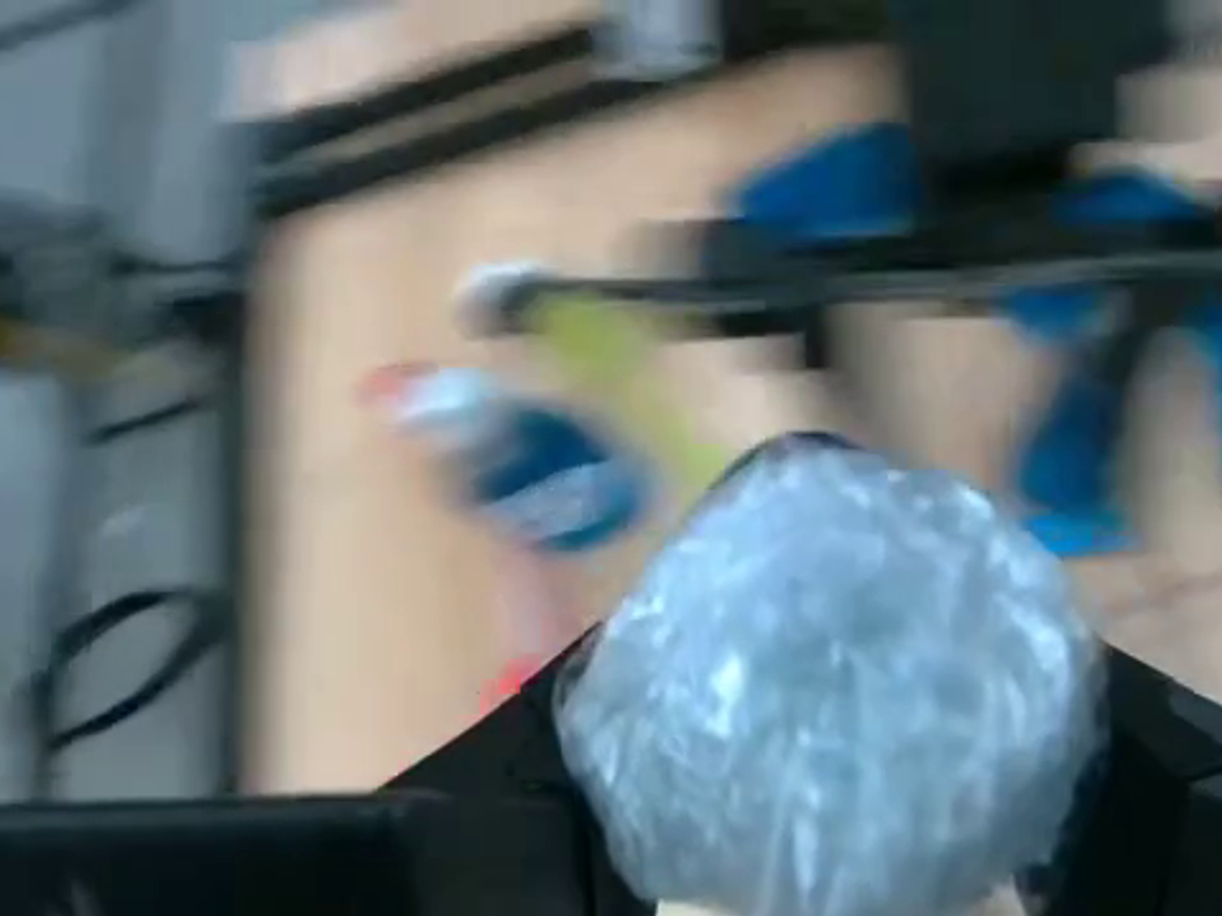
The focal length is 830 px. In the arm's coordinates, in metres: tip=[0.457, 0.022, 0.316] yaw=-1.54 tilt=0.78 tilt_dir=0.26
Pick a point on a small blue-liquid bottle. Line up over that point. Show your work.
Small blue-liquid bottle: pixel (827, 677)
Going straight down, the gripper lands at: (807, 611)
Gap right in the image ≈ 0.008 m
Gap up in the image ≈ -0.015 m
Image right, in the arm's axes = (cos(yaw), sin(yaw)) = (cos(-1.54), sin(-1.54)) = (0.031, -1.000)
Image up, in the arm's axes = (-sin(yaw), cos(yaw)) = (1.000, 0.031)
Move = gap right * image right + gap up * image up = 0.008 * (0.031, -1.000) + (-0.015) * (1.000, 0.031) = (-0.015, -0.008) m
Target = tip + move = (0.457, 0.022) + (-0.015, -0.008) = (0.442, 0.014) m
Distance to move = sqrt((-0.015)^2 + (-0.008)^2) = 0.017 m
Already lined up (within 0.02 m)? 0.017 < 0.02, so yes
